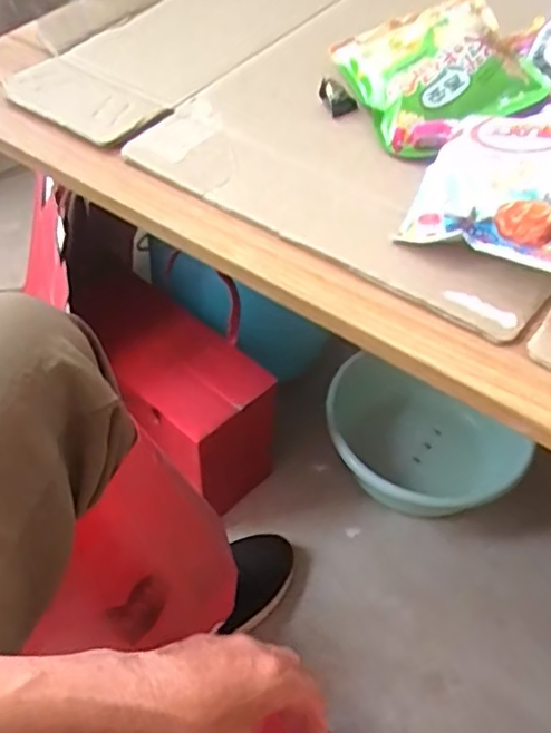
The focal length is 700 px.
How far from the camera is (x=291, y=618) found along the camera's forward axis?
778 mm

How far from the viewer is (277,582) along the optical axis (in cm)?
80.2

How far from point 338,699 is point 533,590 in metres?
0.267

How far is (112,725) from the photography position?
34.0cm

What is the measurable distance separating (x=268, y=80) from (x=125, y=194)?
0.588 feet

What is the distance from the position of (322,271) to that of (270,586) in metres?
0.459

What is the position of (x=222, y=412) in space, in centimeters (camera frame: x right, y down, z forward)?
(-5.7, 5.0, 74.8)

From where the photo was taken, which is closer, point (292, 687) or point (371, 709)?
point (292, 687)

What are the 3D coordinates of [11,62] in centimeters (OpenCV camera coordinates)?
(-24.5, -28.2, 66.0)

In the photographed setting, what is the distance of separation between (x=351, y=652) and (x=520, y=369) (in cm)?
46.9

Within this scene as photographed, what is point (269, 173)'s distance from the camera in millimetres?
528

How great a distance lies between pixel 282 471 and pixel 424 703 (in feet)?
1.030

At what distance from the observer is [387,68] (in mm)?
573

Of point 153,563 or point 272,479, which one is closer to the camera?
point 153,563

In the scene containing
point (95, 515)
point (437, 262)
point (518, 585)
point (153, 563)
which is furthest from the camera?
point (518, 585)

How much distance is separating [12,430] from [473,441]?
0.673 metres

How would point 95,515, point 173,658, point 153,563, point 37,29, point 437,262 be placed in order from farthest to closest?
point 37,29 → point 153,563 → point 95,515 → point 437,262 → point 173,658

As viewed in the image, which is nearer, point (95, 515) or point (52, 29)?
point (95, 515)

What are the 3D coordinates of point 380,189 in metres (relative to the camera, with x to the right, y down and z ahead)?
(0.076, -0.128, 0.522)

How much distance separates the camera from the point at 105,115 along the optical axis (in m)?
0.570

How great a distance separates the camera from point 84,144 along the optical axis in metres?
0.567

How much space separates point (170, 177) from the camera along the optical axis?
0.522 m

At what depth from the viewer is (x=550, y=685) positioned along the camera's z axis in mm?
756
